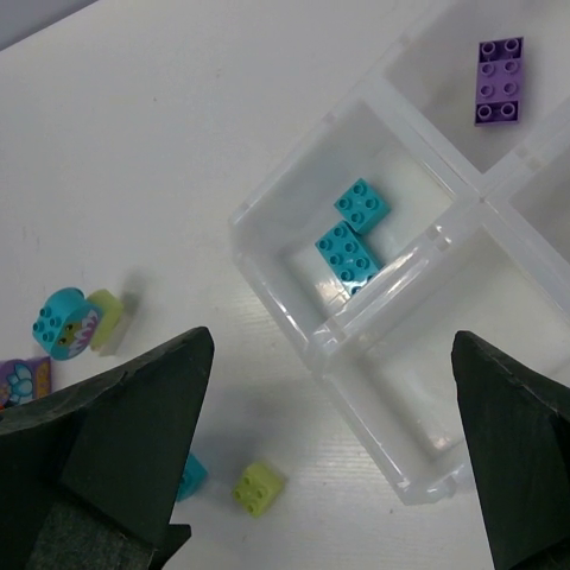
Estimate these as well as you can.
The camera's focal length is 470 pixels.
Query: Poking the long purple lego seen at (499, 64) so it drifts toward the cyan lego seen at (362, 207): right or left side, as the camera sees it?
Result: right
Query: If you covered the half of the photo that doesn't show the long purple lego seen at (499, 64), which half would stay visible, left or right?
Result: right
